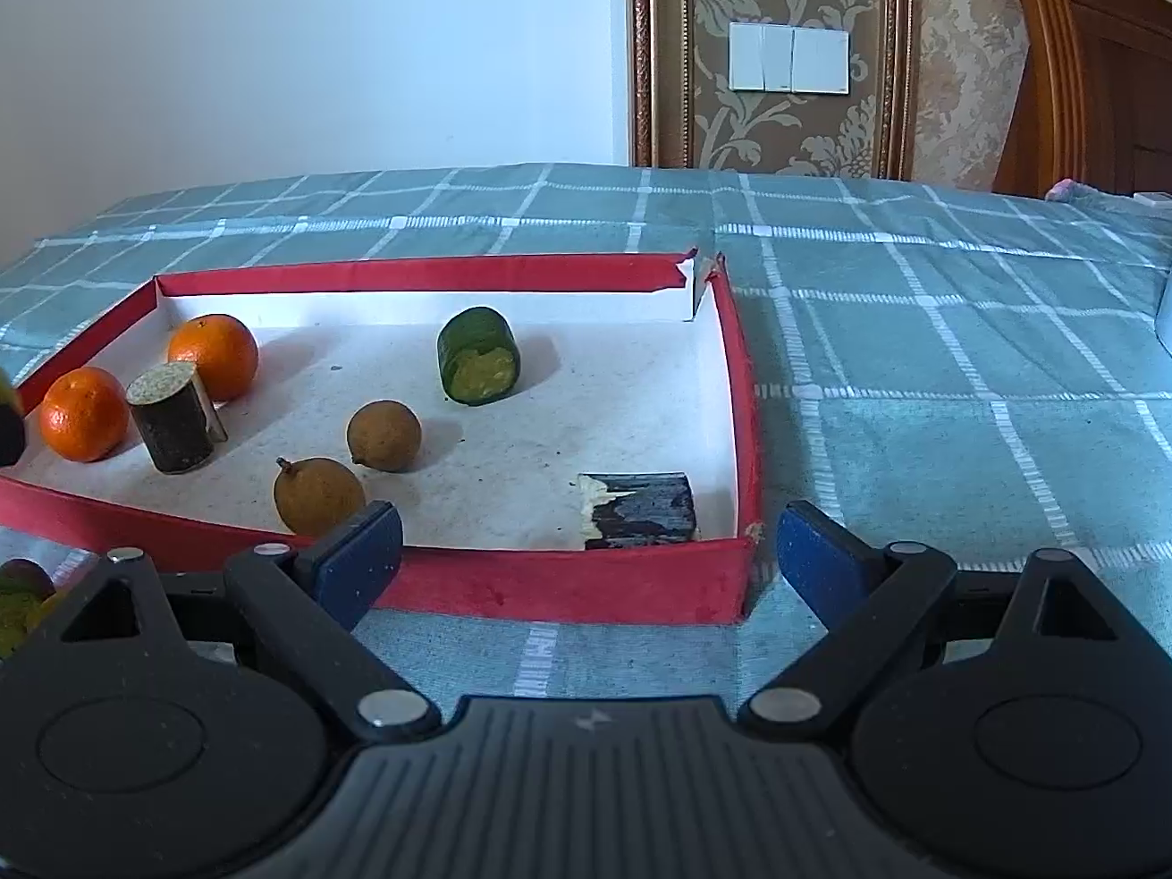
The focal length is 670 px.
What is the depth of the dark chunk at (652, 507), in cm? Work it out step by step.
Actual size ≈ 2.9 cm
Edge pixels: (581, 511), (694, 506)
Size in pixels = √((694 - 581)² + (511 - 506)²) = 113 px
Distance from the camera = focal length × actual size / size in pixels = 670 × 2.9 / 113 = 17.2 cm
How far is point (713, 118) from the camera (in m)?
0.819
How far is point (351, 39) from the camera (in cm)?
78.4
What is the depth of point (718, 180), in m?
0.579
